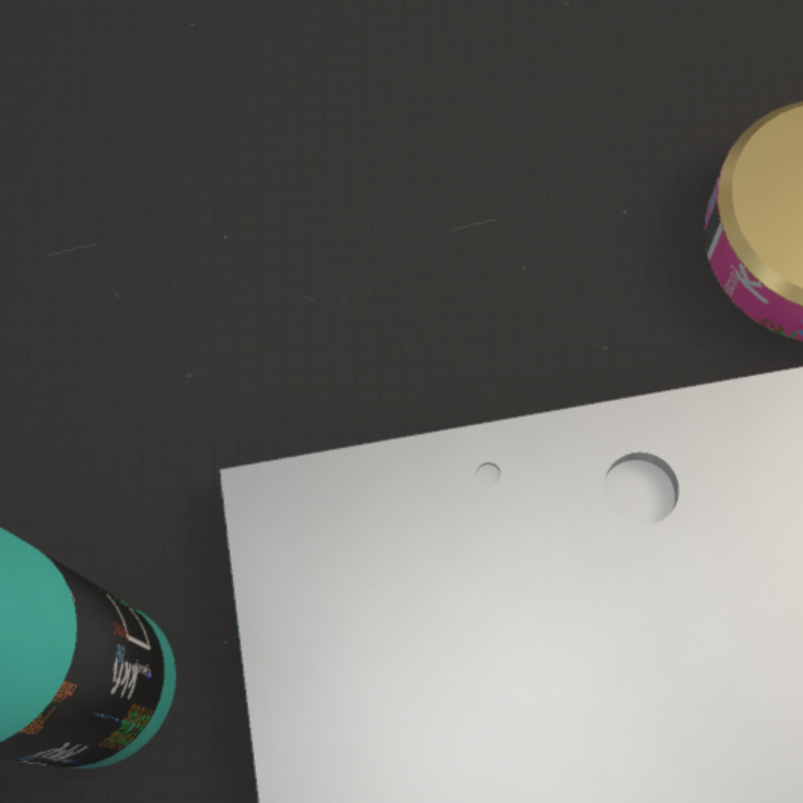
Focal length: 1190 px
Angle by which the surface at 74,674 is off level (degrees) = 90
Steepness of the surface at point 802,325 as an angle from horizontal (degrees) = 90
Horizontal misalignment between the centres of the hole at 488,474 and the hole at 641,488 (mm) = 51
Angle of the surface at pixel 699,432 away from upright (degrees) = 90
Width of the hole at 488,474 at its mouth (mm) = 8
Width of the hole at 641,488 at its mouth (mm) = 25
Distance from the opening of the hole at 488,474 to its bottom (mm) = 3
